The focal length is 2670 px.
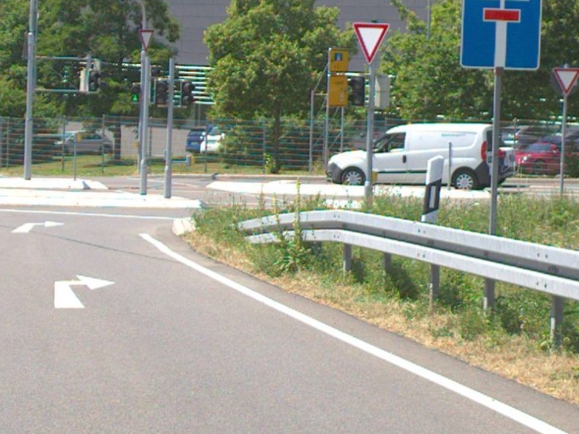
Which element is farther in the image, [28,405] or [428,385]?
[428,385]

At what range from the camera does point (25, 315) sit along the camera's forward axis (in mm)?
21692

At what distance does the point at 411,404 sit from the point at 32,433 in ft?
8.41

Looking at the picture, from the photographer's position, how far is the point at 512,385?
16.2 meters

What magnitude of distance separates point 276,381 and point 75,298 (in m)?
7.67

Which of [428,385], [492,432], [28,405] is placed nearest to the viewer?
[492,432]

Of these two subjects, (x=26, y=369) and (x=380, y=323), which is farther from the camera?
(x=380, y=323)

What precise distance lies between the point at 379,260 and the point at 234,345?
6.82 meters

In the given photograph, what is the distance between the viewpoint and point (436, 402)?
1517 centimetres

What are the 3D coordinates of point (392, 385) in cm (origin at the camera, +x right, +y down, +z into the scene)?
(62, 100, 1603)

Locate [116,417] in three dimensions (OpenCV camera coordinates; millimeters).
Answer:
(-918, 1055, 14200)

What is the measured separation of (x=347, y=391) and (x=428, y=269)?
25.7 feet

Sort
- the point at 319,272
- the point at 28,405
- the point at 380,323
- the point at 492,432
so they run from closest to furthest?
the point at 492,432 → the point at 28,405 → the point at 380,323 → the point at 319,272

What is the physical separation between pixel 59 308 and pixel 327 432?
9.48 metres

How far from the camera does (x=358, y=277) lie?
83.5ft

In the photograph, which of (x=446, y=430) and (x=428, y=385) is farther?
(x=428, y=385)

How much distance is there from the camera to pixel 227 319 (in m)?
21.5

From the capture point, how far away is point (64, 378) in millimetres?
16416

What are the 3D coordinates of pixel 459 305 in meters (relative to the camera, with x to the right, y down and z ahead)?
(1.37, 0.71, 21.60)

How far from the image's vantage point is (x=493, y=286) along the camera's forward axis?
2163cm

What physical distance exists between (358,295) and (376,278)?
143 cm

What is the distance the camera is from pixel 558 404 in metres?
15.1

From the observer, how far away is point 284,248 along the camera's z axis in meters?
27.9
